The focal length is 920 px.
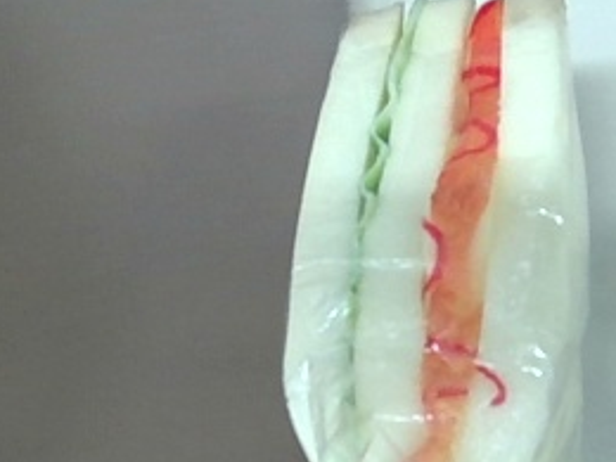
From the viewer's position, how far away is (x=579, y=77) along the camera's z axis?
0.267 metres

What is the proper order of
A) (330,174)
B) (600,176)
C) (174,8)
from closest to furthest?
(330,174), (600,176), (174,8)

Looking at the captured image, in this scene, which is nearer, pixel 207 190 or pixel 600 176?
pixel 600 176

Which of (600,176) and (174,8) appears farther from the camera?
(174,8)

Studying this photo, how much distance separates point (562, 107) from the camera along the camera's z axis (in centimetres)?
15.6

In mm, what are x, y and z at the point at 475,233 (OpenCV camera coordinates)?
(27, 0, 146)

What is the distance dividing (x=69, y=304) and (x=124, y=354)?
2.5 centimetres

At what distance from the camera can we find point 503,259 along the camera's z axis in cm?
14.3

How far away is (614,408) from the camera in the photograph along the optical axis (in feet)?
0.918

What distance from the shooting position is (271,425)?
0.319 metres

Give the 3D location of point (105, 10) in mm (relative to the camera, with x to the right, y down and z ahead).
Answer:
(-62, -69, 310)

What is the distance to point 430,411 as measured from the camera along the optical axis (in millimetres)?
134

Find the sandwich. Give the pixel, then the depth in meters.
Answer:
[444,328], 0.140 meters

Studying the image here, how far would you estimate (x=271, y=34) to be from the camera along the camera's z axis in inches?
11.64

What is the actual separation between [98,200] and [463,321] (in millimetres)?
205

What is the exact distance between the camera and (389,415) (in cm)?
13.5

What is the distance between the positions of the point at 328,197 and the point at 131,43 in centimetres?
16.9

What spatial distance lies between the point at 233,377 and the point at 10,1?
0.141m
